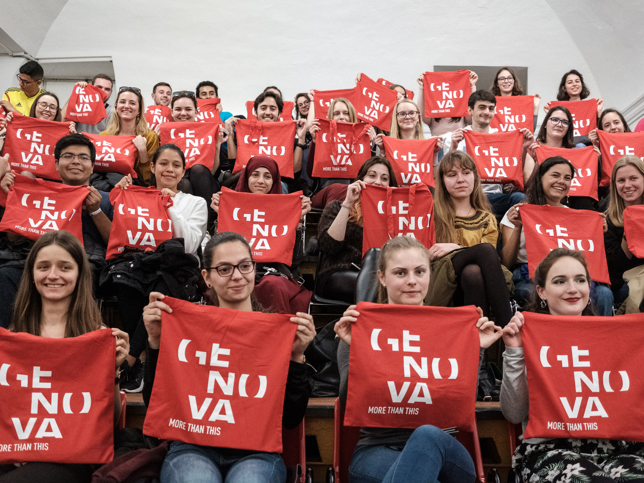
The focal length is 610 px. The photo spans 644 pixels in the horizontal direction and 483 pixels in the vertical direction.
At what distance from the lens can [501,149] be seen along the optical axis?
5656mm

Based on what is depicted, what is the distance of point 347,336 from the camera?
2.70 metres

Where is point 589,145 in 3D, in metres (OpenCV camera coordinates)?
(2.62, -0.93, 5.92)

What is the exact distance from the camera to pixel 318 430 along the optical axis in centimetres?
301

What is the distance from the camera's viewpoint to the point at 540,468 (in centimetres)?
251

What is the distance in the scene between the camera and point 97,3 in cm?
1007

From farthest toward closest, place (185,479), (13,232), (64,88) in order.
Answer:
(64,88) → (13,232) → (185,479)

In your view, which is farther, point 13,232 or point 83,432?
point 13,232

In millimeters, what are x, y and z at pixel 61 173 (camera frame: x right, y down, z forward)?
(-1911, -500, 4478)

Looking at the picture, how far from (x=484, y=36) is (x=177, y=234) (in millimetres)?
7659

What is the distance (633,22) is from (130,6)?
7.77m

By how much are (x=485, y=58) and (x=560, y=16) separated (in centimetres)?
138

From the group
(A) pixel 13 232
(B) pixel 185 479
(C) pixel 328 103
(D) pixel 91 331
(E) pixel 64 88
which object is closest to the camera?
(B) pixel 185 479

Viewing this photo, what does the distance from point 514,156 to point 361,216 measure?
2.07m

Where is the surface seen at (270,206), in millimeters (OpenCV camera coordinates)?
(-374, -255, 4421)

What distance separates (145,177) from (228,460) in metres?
3.84

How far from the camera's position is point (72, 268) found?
293 centimetres

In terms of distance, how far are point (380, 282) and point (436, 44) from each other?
8041mm

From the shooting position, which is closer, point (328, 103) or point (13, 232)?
point (13, 232)

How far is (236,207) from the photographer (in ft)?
14.5

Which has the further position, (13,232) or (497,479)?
(13,232)

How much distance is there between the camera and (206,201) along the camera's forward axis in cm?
503

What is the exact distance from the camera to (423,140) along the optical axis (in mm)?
5728
